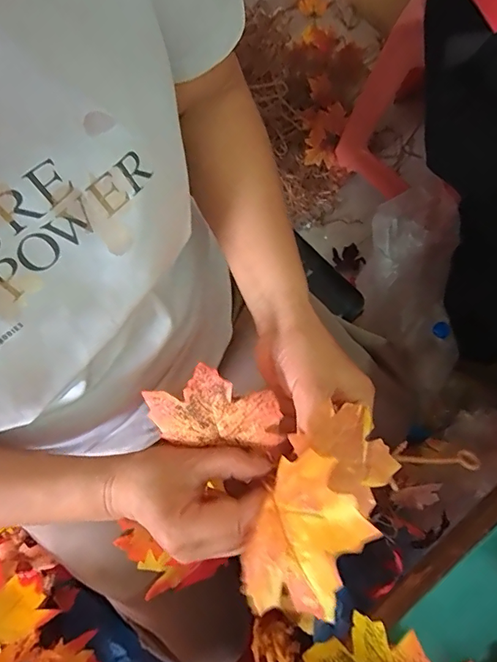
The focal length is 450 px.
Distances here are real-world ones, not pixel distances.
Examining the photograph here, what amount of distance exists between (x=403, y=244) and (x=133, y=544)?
0.635m

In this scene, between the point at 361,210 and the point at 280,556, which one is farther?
the point at 361,210

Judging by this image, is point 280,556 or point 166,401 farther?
point 166,401

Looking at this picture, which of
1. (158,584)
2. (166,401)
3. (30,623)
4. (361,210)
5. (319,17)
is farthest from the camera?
(319,17)

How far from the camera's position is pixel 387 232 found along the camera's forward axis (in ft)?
2.584

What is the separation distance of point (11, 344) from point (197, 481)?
0.147 meters

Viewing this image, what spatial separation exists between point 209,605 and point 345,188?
98.0 cm

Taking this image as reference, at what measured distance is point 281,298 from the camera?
328 mm

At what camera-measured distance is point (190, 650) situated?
50.9 cm

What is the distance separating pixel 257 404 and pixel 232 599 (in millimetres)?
360

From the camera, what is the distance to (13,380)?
27.3cm

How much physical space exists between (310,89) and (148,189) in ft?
3.307

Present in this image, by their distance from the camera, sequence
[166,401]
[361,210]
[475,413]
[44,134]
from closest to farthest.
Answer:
[44,134]
[166,401]
[475,413]
[361,210]

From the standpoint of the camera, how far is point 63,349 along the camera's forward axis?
289 millimetres

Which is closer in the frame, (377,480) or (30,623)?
(377,480)

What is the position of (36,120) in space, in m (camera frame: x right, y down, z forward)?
(-0.103, -0.102, 0.219)

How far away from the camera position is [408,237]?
80.1 centimetres

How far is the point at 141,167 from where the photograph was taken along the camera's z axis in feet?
0.893

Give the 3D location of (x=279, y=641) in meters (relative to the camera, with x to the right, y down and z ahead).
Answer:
(0.042, 0.427, 0.621)

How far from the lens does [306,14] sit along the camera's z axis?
4.402ft

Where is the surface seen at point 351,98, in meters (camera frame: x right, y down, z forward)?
(0.261, -0.592, 1.152)

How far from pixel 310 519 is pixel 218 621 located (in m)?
0.358

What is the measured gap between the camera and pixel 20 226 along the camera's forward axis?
0.791ft
